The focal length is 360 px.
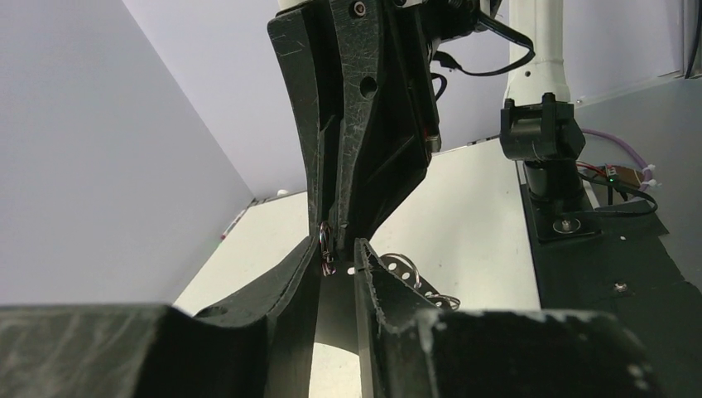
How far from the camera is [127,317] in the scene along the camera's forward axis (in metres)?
0.033

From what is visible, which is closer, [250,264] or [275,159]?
[250,264]

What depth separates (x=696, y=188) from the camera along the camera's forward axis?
417 millimetres

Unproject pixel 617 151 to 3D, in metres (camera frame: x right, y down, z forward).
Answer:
(0.404, -0.078, 0.534)

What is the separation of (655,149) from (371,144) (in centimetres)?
53.8

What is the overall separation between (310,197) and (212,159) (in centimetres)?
91.2

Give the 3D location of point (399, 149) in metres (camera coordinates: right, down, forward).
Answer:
(0.026, -0.027, 0.182)

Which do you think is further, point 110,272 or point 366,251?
point 110,272

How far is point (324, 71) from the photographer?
179mm

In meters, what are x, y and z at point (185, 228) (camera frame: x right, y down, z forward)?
(-0.402, 0.061, 0.880)

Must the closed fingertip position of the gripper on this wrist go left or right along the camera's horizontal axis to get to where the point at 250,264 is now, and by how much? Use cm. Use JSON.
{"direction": "left", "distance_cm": 20.2}

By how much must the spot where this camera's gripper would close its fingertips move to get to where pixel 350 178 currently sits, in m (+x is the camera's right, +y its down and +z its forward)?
(0.006, -0.028, 0.010)

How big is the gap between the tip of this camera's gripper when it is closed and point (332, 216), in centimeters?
1.9

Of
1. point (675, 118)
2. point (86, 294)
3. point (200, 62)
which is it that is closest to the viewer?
point (675, 118)

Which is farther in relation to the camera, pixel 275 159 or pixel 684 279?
pixel 275 159

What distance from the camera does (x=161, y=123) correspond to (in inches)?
34.41

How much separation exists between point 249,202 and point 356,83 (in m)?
0.987

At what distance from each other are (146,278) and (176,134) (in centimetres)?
36.3

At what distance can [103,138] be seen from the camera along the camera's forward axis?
0.741m

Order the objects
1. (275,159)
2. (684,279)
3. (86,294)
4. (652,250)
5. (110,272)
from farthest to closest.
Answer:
(275,159), (110,272), (86,294), (652,250), (684,279)

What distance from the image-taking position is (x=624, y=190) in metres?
0.461

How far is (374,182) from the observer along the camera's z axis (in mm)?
172

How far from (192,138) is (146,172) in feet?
0.565

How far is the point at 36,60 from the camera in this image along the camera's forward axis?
65.7 centimetres

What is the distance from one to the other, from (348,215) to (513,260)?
1.214 feet

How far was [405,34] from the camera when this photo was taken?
0.171 metres

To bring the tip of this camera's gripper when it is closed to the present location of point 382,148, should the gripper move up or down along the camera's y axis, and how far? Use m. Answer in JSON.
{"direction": "up", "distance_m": 0.044}
